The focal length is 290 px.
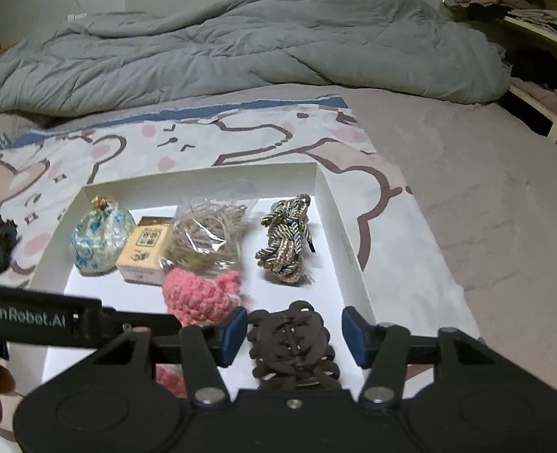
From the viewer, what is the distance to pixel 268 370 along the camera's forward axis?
7.13 inches

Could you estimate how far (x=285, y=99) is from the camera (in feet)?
2.063

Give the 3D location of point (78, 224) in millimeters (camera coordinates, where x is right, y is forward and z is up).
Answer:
(-250, 296, 6)

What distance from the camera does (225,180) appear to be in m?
0.346

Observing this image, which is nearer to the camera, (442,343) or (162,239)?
(442,343)

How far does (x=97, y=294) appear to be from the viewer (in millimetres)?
258

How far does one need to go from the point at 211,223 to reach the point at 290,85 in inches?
22.41

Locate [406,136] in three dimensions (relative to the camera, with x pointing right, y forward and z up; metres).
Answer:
(0.256, 0.526, 0.187)

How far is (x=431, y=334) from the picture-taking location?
0.696 ft

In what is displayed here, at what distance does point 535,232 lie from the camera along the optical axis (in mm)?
339

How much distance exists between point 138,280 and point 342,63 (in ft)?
2.357

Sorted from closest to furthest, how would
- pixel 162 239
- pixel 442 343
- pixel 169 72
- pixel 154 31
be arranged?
1. pixel 442 343
2. pixel 162 239
3. pixel 169 72
4. pixel 154 31

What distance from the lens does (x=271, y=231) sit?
0.282 meters

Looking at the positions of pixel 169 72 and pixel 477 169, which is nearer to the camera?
pixel 477 169

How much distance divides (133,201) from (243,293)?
0.201 metres

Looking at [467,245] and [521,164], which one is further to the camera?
[521,164]

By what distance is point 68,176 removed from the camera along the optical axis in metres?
0.416

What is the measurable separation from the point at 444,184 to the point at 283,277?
0.333 metres

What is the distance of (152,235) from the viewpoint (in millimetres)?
282

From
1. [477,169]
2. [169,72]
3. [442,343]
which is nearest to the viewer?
[442,343]

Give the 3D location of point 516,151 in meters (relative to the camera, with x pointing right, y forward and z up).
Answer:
(0.587, 0.518, 0.198)

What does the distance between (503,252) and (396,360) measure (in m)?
0.380

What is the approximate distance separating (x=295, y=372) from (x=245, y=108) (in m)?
0.531
